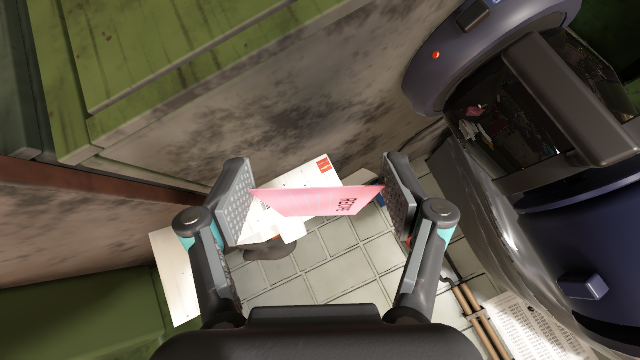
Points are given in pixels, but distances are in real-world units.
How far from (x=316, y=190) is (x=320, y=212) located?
0.313 ft

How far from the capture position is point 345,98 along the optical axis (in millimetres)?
263

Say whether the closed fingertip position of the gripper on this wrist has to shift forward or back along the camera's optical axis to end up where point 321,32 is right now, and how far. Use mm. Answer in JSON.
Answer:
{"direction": "forward", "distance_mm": 32}

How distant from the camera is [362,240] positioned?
88.8 centimetres

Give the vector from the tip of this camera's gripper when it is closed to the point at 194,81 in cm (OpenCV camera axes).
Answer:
(-8.2, -6.6, 2.4)

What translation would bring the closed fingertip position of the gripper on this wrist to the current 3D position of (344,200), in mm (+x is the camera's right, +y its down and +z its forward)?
(20, 15, 34)

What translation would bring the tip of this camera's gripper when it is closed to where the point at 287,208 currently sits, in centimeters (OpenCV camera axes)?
(-2.5, 2.4, 6.2)

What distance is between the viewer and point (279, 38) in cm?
15.7

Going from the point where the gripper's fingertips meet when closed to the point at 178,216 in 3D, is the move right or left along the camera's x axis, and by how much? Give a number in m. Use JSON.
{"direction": "left", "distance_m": 0.056}

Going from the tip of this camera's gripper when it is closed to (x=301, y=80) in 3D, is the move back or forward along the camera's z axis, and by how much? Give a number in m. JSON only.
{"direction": "forward", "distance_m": 0.067}

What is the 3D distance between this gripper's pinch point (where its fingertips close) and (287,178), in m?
0.258

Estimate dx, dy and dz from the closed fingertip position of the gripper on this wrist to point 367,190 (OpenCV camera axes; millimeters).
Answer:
(30, 6, 5)

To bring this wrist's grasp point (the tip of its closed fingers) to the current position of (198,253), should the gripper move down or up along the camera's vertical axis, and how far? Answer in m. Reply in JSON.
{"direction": "down", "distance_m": 0.026}

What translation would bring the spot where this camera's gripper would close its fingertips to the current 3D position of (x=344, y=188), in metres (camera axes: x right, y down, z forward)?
(0.016, 0.005, -0.002)

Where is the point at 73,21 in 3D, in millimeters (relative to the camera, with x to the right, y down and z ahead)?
(-197, -127, 191)

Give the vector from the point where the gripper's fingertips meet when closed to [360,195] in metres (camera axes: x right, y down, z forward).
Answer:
(0.028, 0.010, 0.018)

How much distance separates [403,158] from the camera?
127 mm

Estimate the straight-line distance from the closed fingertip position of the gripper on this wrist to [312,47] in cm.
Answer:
10.5

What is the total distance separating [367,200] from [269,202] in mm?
70
